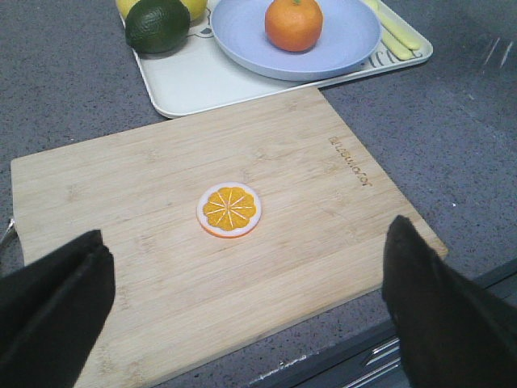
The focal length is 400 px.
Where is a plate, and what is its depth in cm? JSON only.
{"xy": [350, 32], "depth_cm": 56.4}
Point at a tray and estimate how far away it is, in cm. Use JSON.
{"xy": [196, 80], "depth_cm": 48.8}
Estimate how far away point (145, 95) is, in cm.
46.9
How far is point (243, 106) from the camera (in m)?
0.443
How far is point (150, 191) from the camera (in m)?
0.362
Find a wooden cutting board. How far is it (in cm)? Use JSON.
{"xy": [199, 295], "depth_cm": 30.3}
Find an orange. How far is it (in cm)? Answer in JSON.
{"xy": [293, 22], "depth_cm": 48.2}
